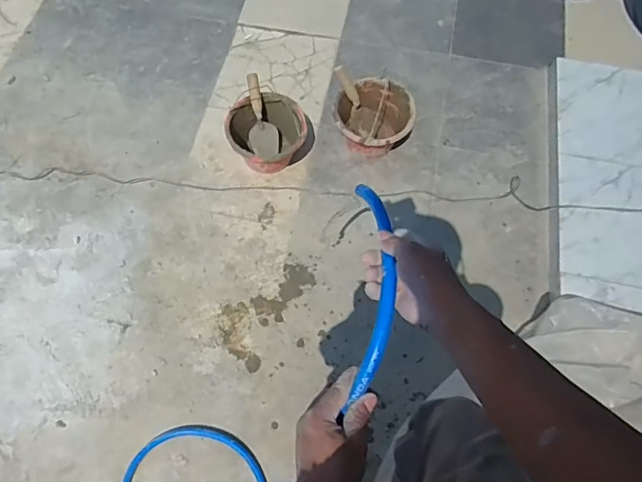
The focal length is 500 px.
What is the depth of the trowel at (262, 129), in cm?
159.1
